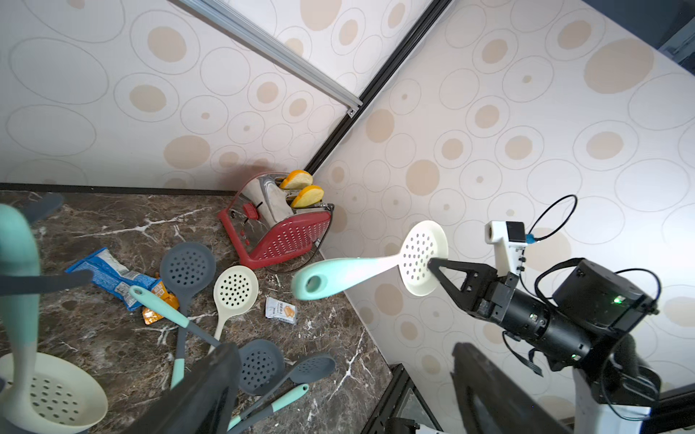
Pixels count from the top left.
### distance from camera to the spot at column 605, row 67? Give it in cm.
~53.4 centimeters.

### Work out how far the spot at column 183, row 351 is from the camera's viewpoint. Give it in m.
~0.433 meters.

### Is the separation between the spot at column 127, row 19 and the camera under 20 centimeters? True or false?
False.

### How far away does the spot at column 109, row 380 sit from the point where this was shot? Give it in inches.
~14.3 inches.

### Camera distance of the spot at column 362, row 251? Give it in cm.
~88.5 centimeters.

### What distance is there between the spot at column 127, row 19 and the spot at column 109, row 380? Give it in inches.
~20.4 inches.

